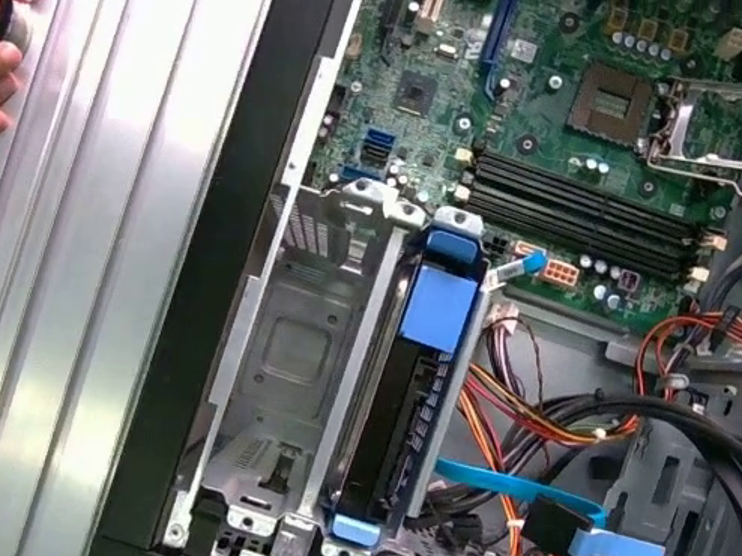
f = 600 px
> I'm about to grab the processor chip at (610, 110). How wide is it?
4.2 centimeters
